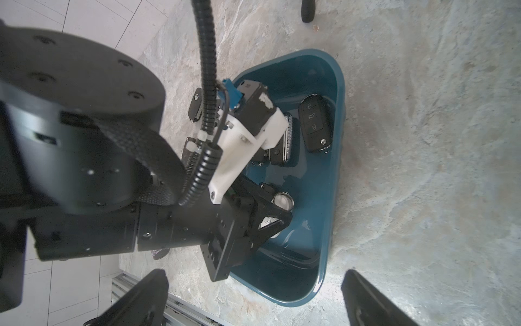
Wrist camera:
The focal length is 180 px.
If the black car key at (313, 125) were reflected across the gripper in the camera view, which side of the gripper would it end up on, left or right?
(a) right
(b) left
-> (b) left
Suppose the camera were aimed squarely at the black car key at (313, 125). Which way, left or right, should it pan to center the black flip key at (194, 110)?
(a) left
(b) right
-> (a) left
